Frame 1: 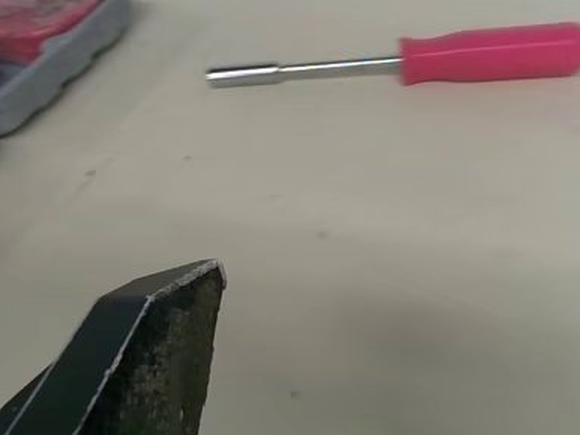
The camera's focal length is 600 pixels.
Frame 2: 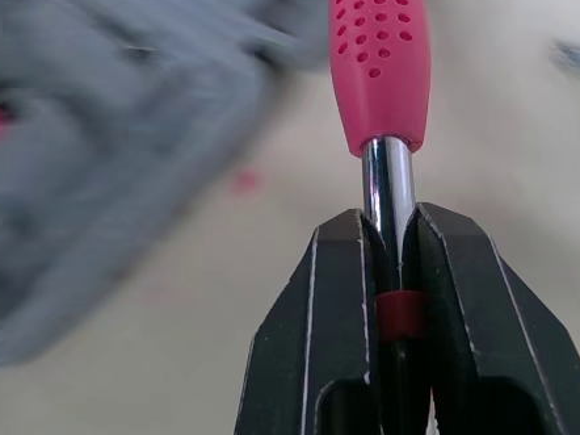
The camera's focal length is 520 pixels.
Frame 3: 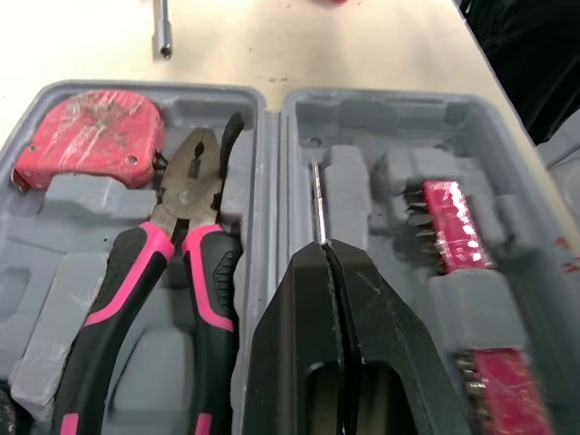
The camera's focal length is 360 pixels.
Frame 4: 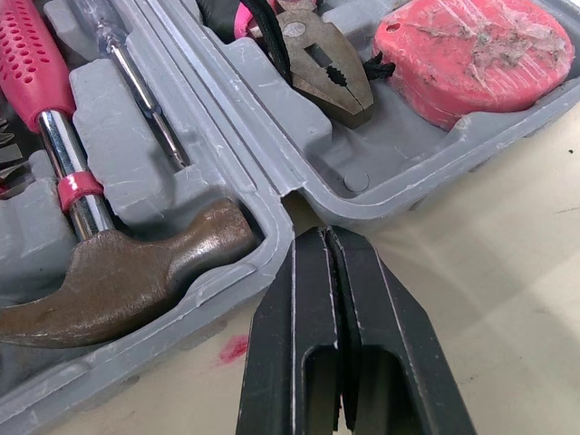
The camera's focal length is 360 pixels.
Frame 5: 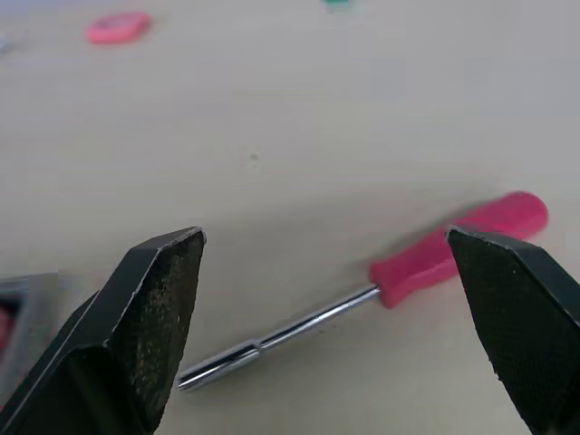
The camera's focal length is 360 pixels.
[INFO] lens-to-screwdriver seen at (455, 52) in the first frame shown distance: 252 millimetres.
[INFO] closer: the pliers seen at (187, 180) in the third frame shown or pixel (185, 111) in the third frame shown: The pliers seen at (187, 180) in the third frame shown.
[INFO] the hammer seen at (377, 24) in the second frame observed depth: 100 millimetres.
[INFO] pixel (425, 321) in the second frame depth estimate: 75 millimetres.
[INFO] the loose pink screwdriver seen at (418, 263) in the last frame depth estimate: 149 millimetres.
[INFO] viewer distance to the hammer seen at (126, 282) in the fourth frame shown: 87 millimetres.
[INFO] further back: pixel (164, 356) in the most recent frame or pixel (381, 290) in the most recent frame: Pixel (381, 290) in the most recent frame.
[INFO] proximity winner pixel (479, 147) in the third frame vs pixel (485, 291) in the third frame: Pixel (485, 291) in the third frame.
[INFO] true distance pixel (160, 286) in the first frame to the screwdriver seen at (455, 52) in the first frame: 208 millimetres.
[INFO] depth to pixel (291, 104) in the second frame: 171 millimetres.
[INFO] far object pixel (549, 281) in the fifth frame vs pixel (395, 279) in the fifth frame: Pixel (395, 279) in the fifth frame.
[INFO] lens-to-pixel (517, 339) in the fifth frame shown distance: 70 millimetres.
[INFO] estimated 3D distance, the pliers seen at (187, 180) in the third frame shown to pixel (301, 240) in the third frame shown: 57 millimetres.
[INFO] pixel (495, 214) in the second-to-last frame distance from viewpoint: 112 millimetres.
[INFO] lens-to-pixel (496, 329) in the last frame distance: 77 millimetres.
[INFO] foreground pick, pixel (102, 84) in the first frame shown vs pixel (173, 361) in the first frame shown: Pixel (173, 361) in the first frame shown.
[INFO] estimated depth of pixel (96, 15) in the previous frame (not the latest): 142 millimetres.
